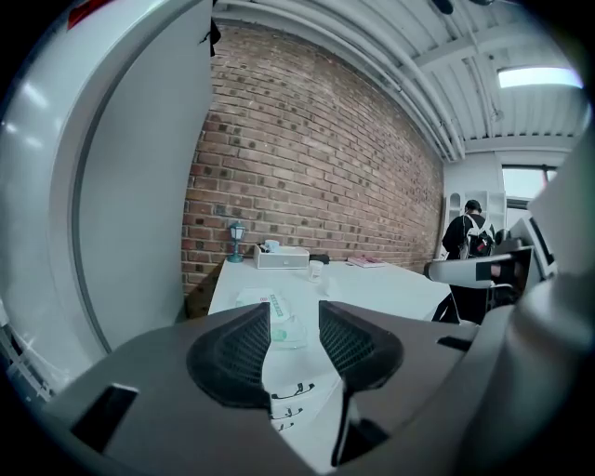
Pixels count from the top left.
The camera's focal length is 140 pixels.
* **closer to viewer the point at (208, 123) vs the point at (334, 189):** the point at (208, 123)
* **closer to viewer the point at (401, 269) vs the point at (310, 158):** the point at (310, 158)
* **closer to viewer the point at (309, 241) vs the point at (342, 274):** the point at (342, 274)
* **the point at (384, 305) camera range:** 15.5 inches
